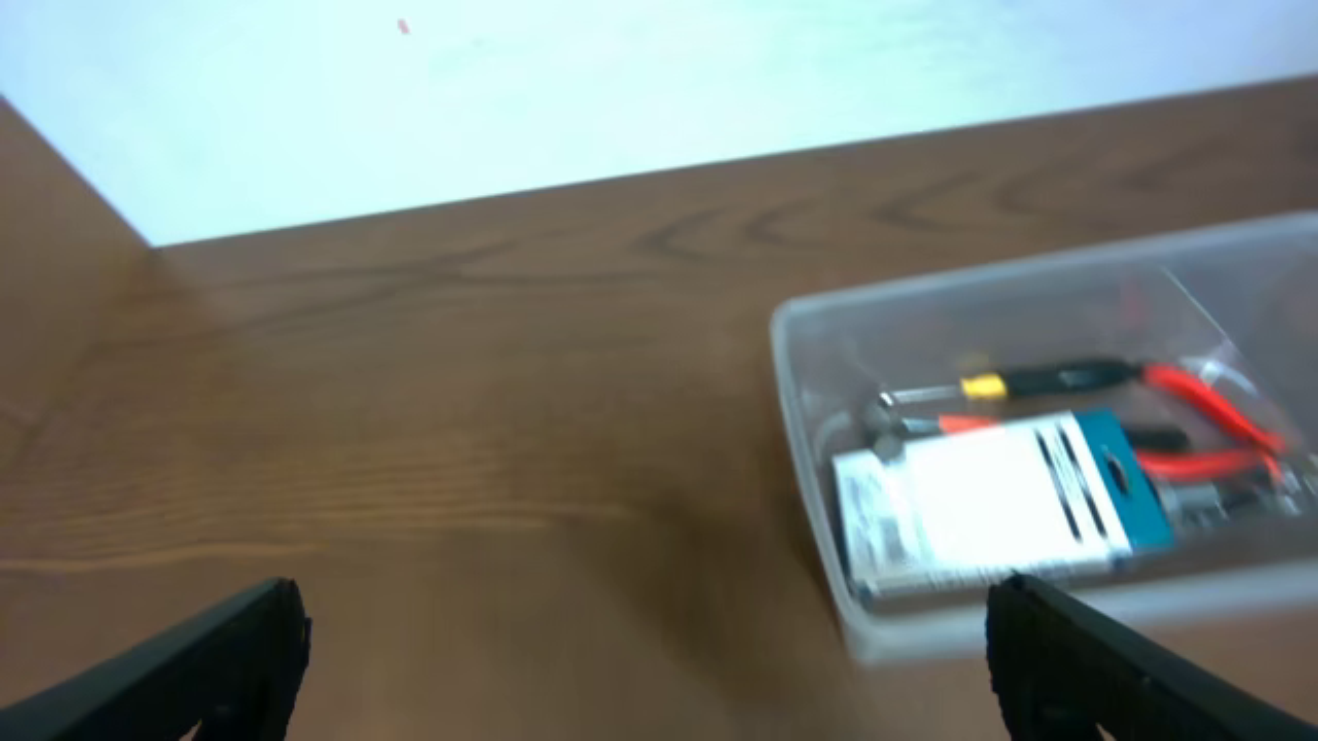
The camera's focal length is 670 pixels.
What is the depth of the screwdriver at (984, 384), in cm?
41.6
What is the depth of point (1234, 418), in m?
0.388
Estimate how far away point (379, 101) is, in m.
0.556
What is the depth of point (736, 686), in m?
0.352
